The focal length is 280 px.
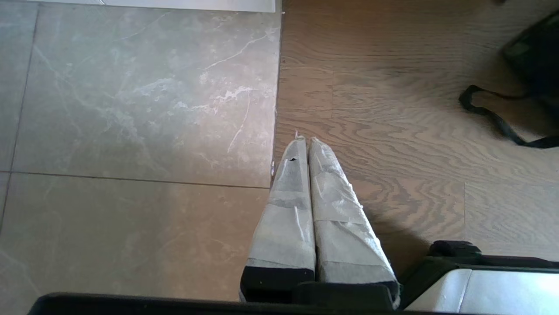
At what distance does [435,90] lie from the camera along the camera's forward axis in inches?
25.72

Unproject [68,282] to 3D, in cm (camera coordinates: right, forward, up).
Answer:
(-47.4, 60.9, -27.0)

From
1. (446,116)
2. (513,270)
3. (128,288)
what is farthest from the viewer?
(446,116)

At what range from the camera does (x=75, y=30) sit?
2.221 ft

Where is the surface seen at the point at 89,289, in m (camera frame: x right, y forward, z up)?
(-0.405, 0.579, -0.271)

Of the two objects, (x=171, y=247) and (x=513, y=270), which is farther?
(x=171, y=247)

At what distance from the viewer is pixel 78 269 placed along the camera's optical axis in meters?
0.610

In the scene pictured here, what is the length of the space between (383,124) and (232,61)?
38.7 centimetres

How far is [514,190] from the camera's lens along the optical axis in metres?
0.625

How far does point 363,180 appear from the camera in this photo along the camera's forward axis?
0.631 m

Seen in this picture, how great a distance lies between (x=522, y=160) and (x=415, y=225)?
0.292 metres

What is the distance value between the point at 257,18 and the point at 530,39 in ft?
2.003

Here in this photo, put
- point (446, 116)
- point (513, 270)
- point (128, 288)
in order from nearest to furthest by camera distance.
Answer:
point (513, 270), point (128, 288), point (446, 116)

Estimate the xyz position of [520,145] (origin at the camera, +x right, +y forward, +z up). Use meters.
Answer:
(0.549, 0.636, 0.034)

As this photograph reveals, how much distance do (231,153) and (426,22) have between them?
0.567 m

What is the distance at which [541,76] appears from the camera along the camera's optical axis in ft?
2.013

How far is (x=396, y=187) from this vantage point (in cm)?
62.9

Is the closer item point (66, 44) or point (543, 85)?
point (543, 85)

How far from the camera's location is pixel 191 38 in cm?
67.5

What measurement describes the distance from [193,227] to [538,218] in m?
0.766

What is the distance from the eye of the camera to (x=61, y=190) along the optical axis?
2.064ft

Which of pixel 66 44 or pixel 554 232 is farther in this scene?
pixel 66 44

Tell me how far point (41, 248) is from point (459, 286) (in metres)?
0.818
